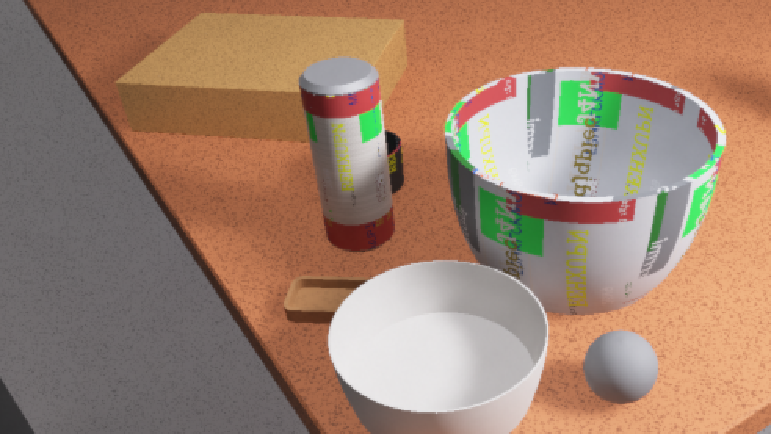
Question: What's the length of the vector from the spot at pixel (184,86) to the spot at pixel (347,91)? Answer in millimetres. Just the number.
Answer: 278

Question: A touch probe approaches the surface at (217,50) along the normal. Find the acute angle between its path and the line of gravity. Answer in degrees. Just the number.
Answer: 0

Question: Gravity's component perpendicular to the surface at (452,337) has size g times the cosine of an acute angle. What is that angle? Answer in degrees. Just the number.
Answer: 0

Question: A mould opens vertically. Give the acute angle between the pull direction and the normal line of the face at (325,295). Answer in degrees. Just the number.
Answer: 3

